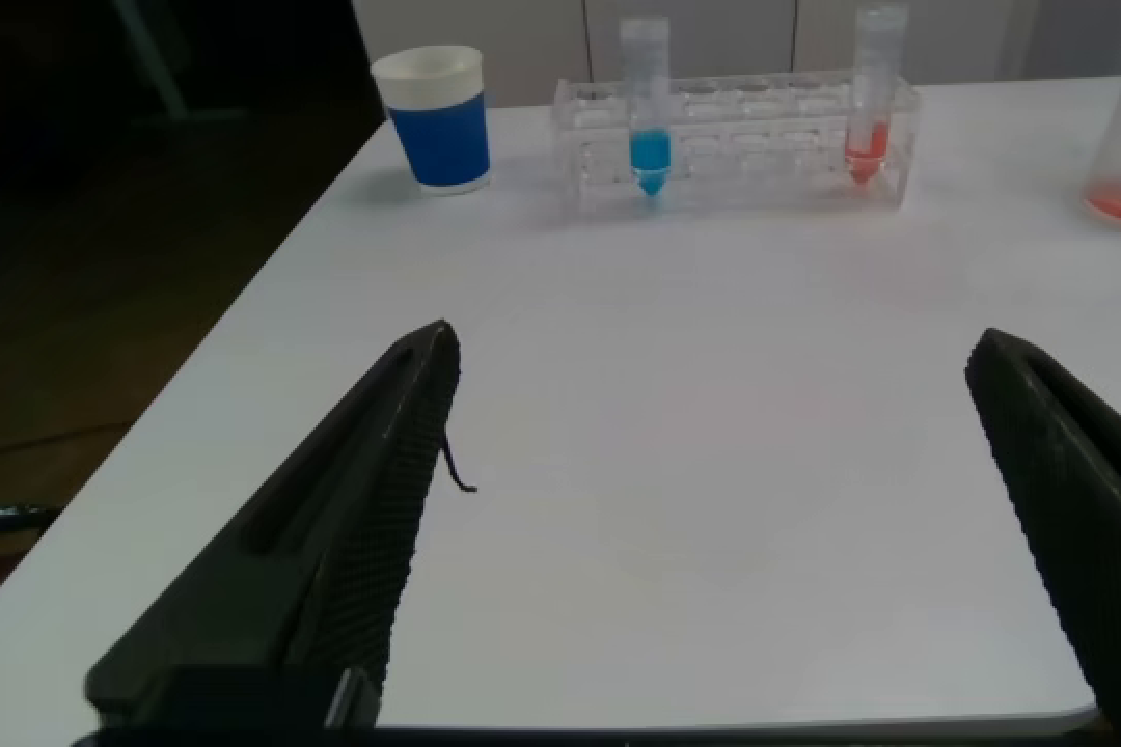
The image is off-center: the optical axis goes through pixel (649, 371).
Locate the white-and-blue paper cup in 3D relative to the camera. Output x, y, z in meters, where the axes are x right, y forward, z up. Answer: (-0.149, 0.449, 0.199)
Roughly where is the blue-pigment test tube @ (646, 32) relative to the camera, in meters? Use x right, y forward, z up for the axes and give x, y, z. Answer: (-0.003, 0.414, 0.210)
